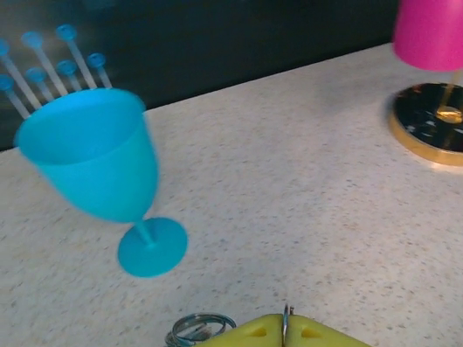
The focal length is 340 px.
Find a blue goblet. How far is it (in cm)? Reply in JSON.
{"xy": [86, 140], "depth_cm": 26.4}
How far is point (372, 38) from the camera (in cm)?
60.7
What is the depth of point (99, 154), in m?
0.274
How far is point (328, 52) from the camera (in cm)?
58.8
